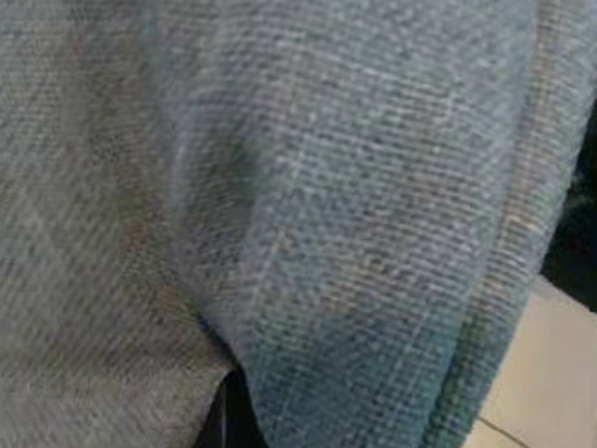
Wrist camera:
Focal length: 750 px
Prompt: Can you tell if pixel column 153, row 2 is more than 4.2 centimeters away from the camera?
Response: Yep

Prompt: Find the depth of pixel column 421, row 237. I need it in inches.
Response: Close to 2.6 inches.

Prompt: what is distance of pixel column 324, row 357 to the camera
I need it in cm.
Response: Pixel column 324, row 357 sits about 6.6 centimeters away.

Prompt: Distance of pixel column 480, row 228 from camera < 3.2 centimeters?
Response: Nope

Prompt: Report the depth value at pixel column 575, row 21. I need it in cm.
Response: 7.9 centimeters or so.

